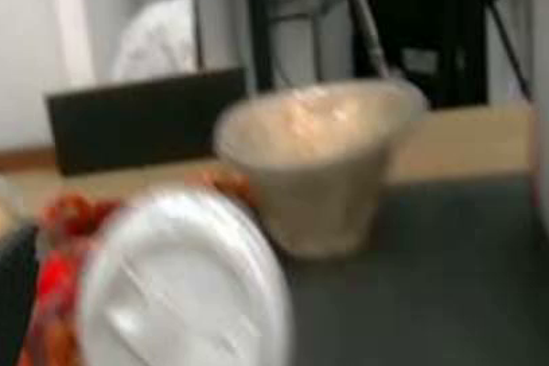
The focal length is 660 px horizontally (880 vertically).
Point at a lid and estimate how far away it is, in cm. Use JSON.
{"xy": [183, 296], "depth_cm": 26.1}
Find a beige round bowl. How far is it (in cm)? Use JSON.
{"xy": [291, 128], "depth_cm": 56.9}
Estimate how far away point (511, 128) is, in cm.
66.1
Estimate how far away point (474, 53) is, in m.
2.155
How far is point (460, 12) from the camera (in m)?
2.143
